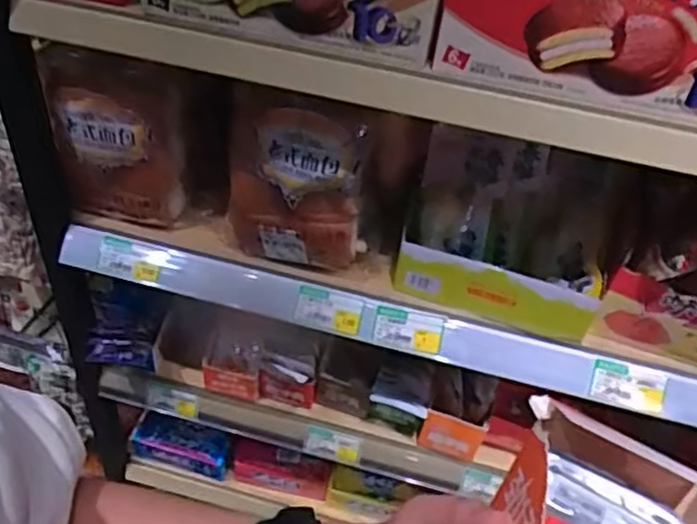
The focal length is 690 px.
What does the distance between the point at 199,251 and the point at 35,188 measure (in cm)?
18.2

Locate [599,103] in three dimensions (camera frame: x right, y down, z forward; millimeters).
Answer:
(186, -117, 517)

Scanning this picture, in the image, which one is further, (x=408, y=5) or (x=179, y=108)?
(x=179, y=108)

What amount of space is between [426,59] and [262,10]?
0.440ft

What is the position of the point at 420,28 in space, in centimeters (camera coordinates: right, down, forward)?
(5.3, -17.0, 50.7)

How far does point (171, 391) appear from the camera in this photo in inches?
36.90

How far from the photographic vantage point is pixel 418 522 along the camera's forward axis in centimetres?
30.8

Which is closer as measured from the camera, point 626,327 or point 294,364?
point 626,327

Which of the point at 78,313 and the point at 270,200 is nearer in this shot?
the point at 270,200

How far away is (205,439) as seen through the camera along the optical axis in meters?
1.108

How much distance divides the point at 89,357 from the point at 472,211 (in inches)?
20.07

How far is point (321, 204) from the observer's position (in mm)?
658

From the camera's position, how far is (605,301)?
659mm

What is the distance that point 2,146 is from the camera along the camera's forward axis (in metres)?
0.824

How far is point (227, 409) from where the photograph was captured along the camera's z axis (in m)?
0.927

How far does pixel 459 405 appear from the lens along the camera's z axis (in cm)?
81.7

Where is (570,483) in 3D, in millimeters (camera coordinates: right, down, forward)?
(88, 87, 274)

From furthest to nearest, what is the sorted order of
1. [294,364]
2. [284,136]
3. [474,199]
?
[294,364]
[474,199]
[284,136]

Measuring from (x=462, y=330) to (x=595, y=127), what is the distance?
0.860ft

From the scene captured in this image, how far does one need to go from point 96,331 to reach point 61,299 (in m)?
0.059

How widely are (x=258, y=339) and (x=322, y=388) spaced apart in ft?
0.345

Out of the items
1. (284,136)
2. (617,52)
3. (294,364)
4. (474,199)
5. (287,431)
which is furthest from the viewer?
(287,431)

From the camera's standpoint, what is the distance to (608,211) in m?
0.667
